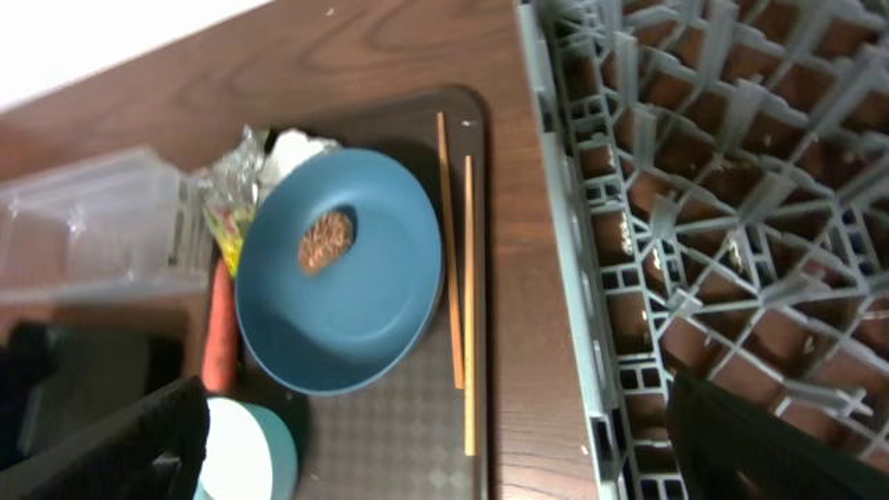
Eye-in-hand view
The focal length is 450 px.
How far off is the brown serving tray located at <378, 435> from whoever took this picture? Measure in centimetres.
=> 36.9 centimetres.
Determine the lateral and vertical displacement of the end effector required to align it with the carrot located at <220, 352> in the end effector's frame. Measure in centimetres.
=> Left 21.0 centimetres and down 19.5 centimetres.
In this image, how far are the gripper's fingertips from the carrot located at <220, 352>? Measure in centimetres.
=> 39.6 centimetres.
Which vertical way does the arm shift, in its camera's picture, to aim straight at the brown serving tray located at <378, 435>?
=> Down.
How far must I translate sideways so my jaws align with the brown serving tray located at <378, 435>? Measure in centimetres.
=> Left 5.2 centimetres.
